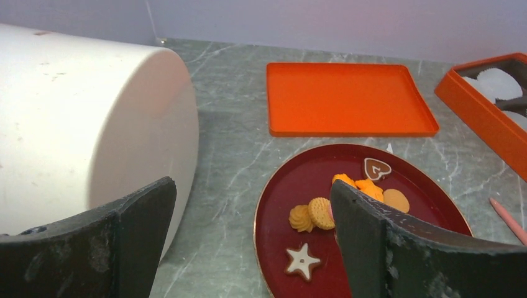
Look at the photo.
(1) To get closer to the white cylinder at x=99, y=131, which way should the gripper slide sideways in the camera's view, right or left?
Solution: left
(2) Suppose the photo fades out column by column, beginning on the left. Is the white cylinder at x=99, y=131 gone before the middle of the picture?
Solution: yes
